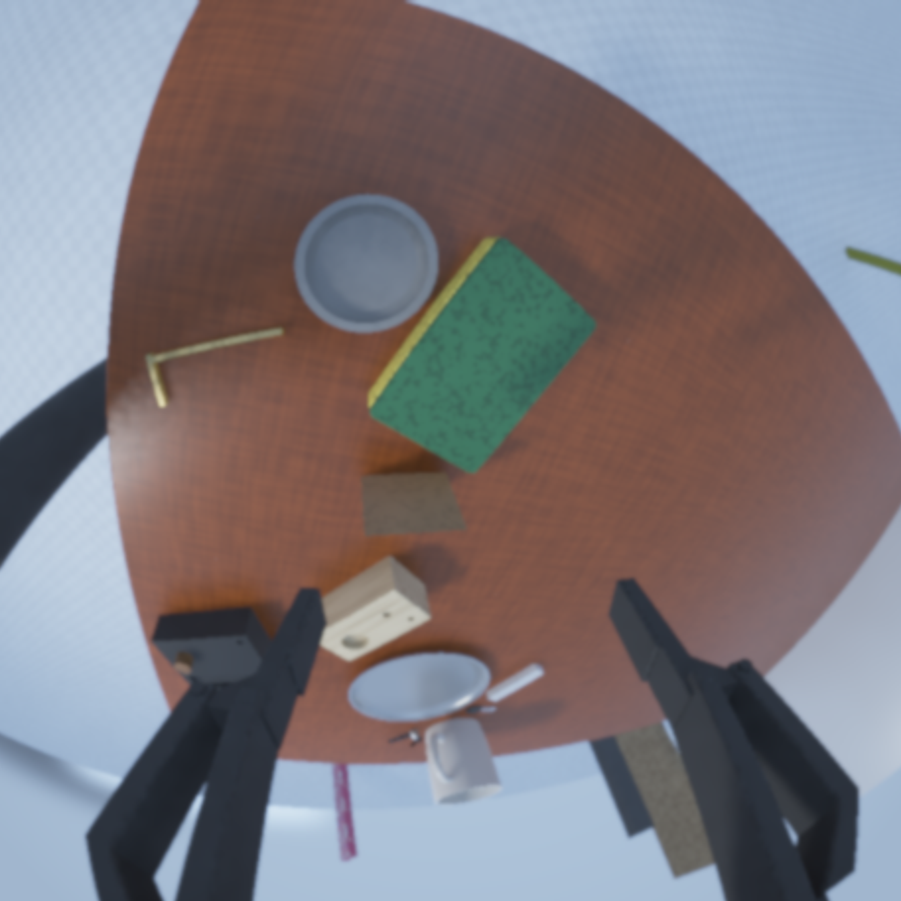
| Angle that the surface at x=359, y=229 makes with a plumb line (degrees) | 90 |
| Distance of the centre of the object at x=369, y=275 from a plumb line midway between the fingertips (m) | 0.103 |
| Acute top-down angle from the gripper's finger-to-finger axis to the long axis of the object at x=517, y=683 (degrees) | 41 |
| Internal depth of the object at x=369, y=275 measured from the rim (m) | 0.009 |
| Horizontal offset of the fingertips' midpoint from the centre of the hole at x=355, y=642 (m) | 0.158 |
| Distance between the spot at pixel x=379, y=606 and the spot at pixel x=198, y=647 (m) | 0.157 |
